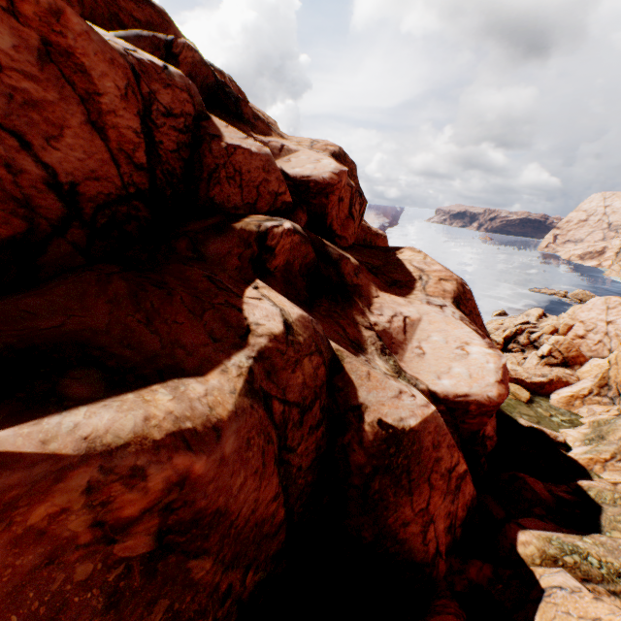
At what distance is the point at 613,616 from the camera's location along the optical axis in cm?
912

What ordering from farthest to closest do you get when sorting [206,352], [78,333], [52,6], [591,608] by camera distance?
1. [52,6]
2. [591,608]
3. [206,352]
4. [78,333]

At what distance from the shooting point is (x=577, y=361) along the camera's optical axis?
115 feet

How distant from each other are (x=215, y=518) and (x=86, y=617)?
7.28 feet

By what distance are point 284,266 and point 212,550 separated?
36.6 ft

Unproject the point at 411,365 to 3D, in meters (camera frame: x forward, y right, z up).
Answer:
(15.37, 5.02, -2.71)

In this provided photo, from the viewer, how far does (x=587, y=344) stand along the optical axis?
37469 millimetres

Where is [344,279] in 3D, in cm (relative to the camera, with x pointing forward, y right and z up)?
(1767, 196, 174)

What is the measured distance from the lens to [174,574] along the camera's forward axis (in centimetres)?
599

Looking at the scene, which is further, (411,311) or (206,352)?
(411,311)

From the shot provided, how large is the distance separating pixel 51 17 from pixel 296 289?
13080 mm

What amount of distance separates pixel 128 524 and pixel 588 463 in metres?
30.5

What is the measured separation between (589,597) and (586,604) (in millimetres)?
362

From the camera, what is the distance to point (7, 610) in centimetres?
397

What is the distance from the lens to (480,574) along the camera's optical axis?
12.0 metres

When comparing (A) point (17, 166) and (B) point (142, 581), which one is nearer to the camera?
(B) point (142, 581)

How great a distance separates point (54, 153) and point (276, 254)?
8946mm

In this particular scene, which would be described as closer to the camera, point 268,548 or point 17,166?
point 268,548

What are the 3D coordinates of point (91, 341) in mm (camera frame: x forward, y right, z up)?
(7121, -5018, -701)

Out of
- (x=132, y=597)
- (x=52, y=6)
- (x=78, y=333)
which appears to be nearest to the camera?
(x=132, y=597)

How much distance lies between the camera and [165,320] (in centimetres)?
889

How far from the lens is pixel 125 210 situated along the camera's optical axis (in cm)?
1452

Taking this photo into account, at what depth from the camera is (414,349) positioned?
52.7 feet
